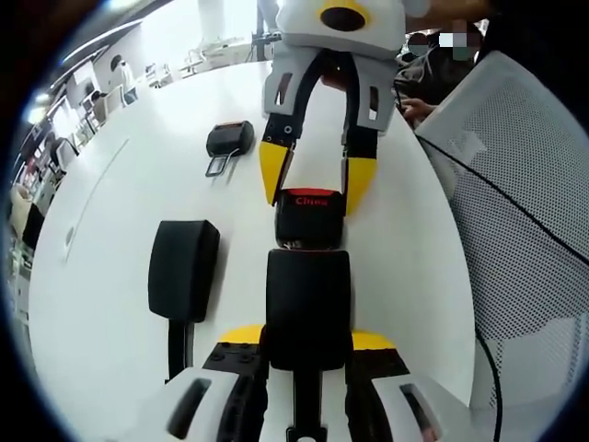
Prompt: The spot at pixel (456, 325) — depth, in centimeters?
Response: 12.0

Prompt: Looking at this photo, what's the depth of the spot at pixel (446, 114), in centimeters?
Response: 18.1

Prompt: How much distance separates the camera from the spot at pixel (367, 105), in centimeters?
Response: 11.2

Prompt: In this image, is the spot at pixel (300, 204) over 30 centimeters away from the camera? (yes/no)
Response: no

